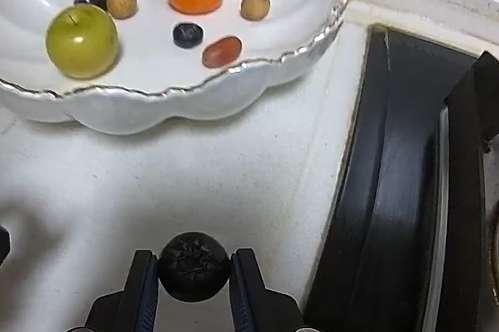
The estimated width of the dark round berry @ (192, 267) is 2.2 centimetres.
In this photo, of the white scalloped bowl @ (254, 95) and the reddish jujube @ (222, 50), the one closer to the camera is the white scalloped bowl.
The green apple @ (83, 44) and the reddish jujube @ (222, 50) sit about 8.9 centimetres from each other.
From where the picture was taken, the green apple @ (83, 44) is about 23.5 centimetres away.
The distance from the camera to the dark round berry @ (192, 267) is 11.6 centimetres.
